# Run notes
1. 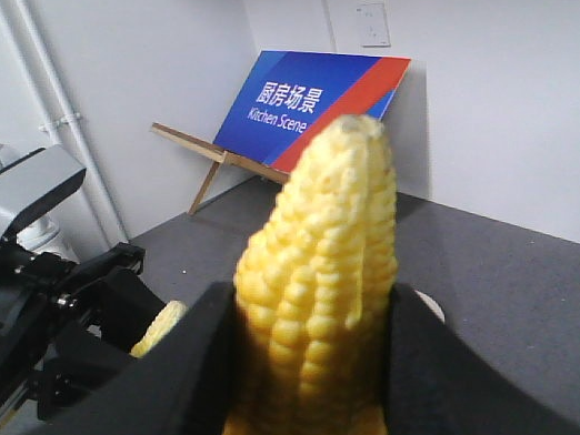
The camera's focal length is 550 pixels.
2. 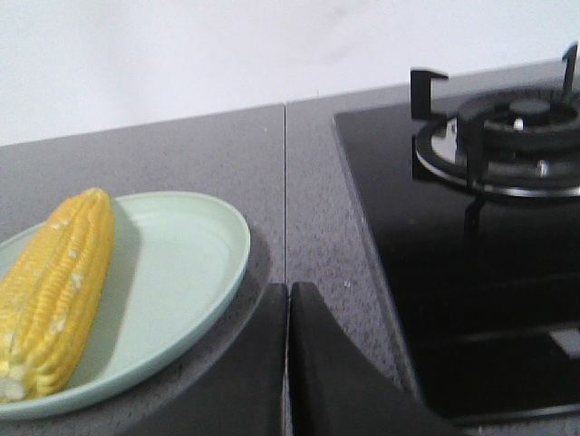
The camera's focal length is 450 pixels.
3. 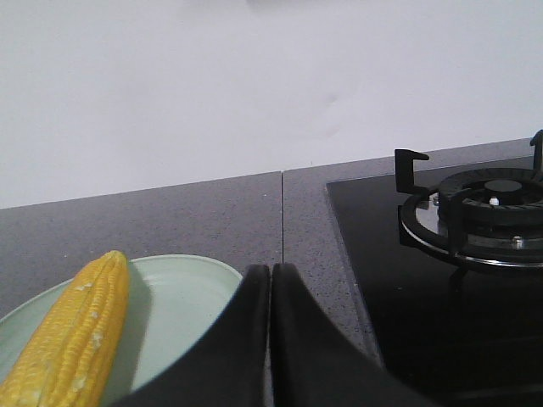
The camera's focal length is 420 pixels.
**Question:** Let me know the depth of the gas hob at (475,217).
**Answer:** About 35.5 centimeters

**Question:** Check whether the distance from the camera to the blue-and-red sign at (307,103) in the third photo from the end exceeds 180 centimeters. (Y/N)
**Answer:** N

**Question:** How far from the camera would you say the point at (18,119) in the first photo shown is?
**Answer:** About 121.7 centimeters

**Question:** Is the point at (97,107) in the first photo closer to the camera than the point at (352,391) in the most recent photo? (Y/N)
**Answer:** N

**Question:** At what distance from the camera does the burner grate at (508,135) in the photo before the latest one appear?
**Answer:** About 33.9 centimeters

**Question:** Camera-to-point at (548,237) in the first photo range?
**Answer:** About 101.3 centimeters

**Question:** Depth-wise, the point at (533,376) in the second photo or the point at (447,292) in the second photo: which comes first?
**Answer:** The point at (533,376) in the second photo

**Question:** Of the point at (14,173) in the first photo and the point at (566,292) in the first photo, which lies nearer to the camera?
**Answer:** The point at (14,173) in the first photo

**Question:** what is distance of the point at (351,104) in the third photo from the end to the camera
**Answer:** About 109.4 centimeters

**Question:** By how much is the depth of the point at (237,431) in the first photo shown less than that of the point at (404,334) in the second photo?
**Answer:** 11.6 centimeters

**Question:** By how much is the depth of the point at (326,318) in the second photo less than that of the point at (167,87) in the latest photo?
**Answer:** 53.3 centimeters

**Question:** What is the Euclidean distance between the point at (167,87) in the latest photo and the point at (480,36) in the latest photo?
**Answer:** About 45.6 centimeters

